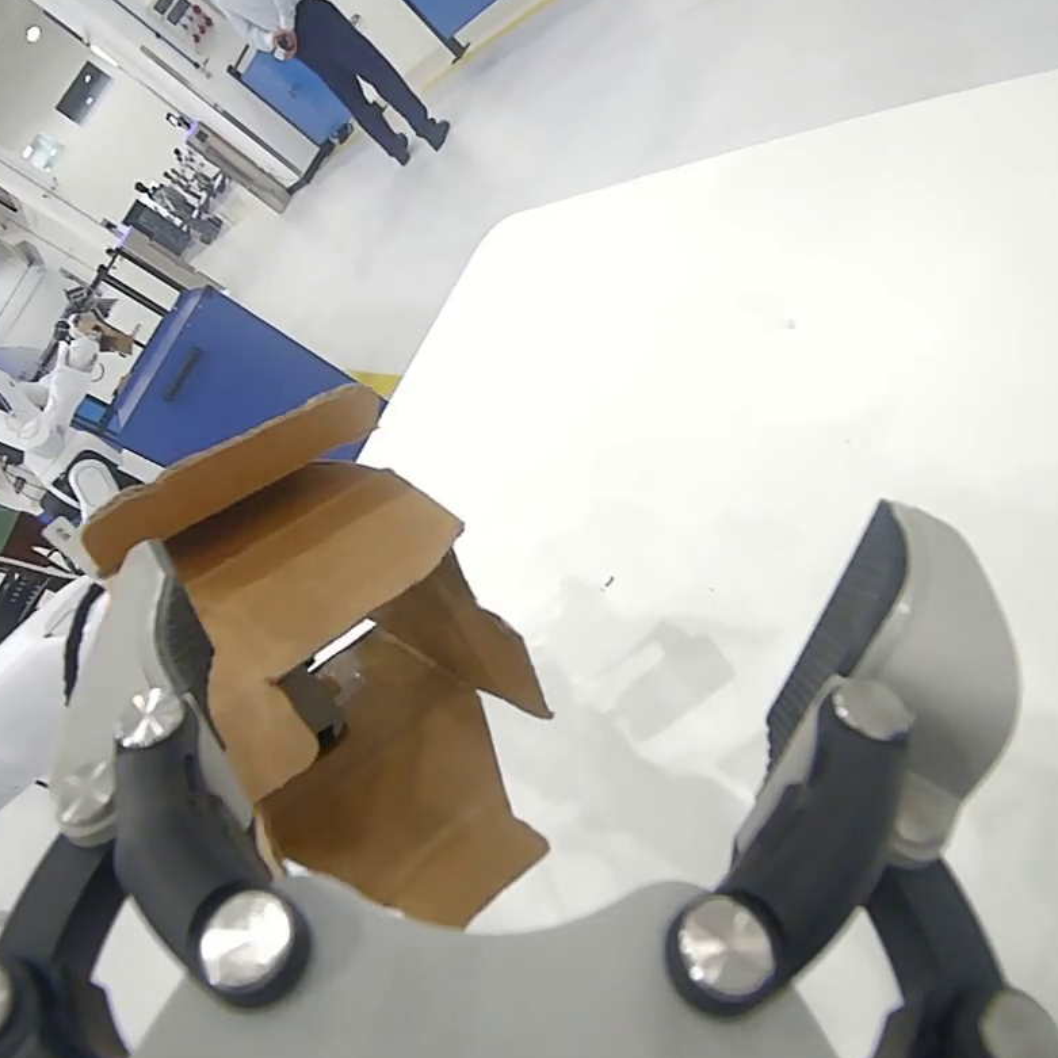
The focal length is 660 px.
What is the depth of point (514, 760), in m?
0.421
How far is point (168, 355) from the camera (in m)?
1.427
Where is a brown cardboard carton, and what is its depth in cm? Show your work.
Position in the image: (293, 547)
Endpoints: (220, 446), (491, 898)
Span in pixels = sqrt((491 - 220)**2 + (898 - 446)**2) = 527 px
Actual span ~ 13.7 cm
Distance from the camera = focal length * actual span / span in pixels = 660 * 13.7 / 527 = 17.2 cm
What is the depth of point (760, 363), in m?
0.430
